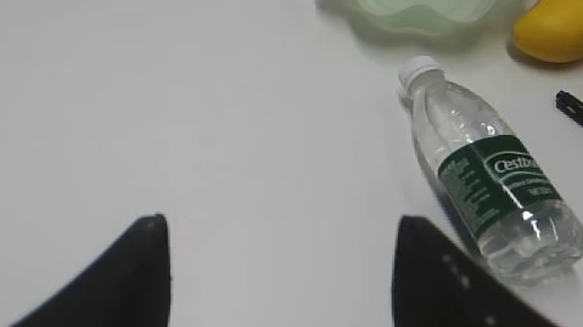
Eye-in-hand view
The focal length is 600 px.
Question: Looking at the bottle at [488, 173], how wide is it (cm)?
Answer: Approx. 6.7 centimetres

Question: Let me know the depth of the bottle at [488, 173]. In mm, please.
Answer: Approx. 372 millimetres

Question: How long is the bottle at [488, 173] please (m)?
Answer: Approx. 0.178 metres

